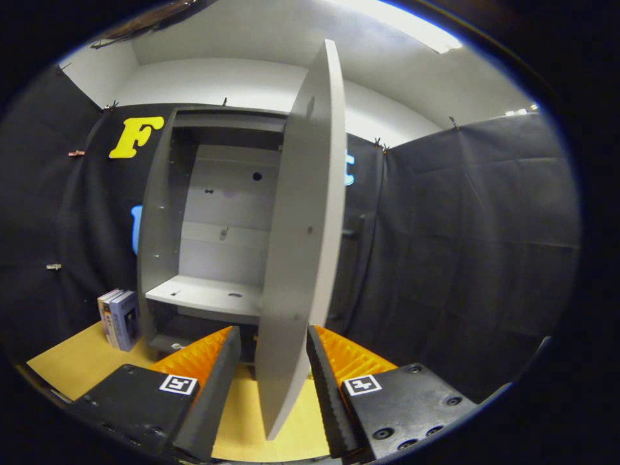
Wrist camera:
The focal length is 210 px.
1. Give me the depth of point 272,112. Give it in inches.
19.6
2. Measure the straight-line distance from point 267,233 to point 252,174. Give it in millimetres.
271
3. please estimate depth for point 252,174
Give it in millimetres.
769
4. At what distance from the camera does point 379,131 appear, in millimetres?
1231
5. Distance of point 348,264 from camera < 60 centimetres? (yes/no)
no
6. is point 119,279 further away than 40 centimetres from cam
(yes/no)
yes
